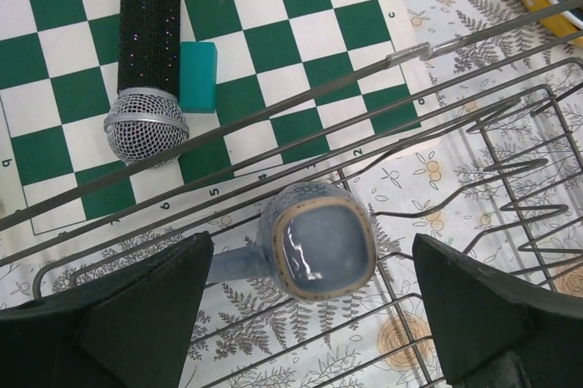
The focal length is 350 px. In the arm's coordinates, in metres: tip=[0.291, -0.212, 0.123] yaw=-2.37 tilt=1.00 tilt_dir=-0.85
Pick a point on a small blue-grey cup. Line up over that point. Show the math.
Small blue-grey cup: pixel (311, 250)
Spot straight below the gripper: (309, 241)
Gap right in the image ≈ 0.001 m
Gap up in the image ≈ -0.004 m
Image right, in the arm's axes = (cos(yaw), sin(yaw)) = (cos(-2.37), sin(-2.37)) = (-0.717, -0.697)
Image up, in the arm's axes = (-sin(yaw), cos(yaw)) = (0.697, -0.717)
Move = gap right × image right + gap up × image up = 0.001 × (-0.717, -0.697) + (-0.004) × (0.697, -0.717) = (-0.004, 0.002) m
Target = tip + move = (0.291, -0.212) + (-0.004, 0.002) = (0.287, -0.210) m
Length of the move = √((-0.004)² + 0.002²) = 0.004 m
Lined up to begin with (within 0.02 m)? 0.004 < 0.02, so yes
